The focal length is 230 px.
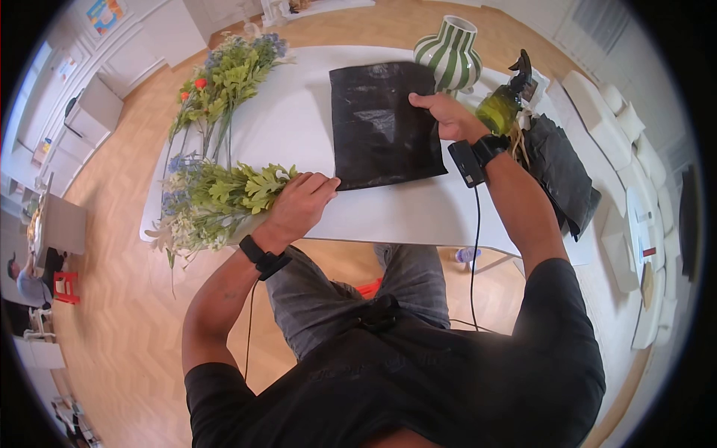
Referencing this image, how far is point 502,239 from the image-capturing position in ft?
1.260

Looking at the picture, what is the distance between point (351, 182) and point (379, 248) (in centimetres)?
72.9

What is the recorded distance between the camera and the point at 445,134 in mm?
347

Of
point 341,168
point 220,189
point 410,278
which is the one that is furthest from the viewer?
point 410,278

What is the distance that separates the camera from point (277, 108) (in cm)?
46.4

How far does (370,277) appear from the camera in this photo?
3.576ft

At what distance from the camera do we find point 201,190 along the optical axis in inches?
12.93

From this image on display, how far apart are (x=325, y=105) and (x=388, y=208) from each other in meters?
0.266

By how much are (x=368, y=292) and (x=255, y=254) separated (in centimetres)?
67.1

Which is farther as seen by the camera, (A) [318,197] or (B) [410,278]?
(B) [410,278]

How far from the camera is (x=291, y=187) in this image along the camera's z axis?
0.340 metres

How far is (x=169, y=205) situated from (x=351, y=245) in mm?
894

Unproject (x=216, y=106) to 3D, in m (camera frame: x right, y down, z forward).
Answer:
(-0.298, -0.266, 0.410)

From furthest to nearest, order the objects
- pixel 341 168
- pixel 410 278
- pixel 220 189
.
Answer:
1. pixel 410 278
2. pixel 341 168
3. pixel 220 189

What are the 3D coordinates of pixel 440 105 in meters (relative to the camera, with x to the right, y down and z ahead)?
(0.148, -0.189, 0.313)

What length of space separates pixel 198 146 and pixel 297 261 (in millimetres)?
390

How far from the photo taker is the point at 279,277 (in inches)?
21.96

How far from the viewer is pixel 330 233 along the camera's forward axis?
0.369 m

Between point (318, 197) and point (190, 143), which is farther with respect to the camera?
point (190, 143)

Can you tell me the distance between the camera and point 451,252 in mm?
1065

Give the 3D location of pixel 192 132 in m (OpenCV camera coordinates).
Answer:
(-0.390, -0.229, 0.449)

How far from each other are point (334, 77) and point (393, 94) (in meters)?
0.135
